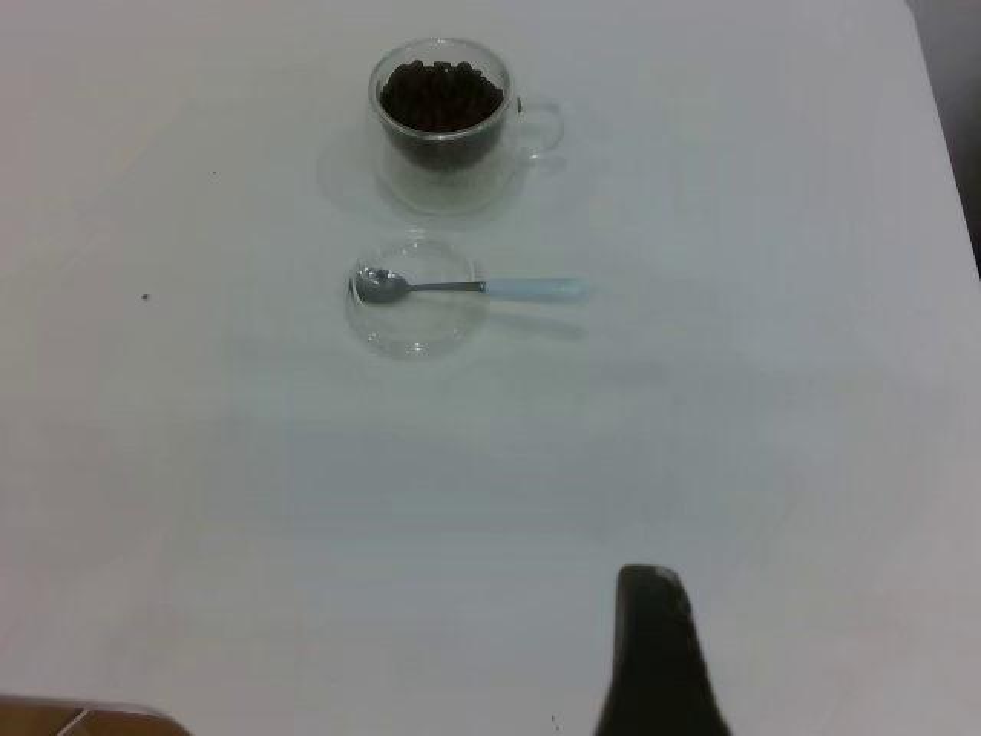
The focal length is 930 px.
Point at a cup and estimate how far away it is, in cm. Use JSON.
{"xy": [437, 172], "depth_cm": 58.8}
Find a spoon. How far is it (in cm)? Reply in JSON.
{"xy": [376, 284], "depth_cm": 57.1}
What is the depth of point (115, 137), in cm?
63.7
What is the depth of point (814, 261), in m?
0.576
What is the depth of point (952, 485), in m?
0.499
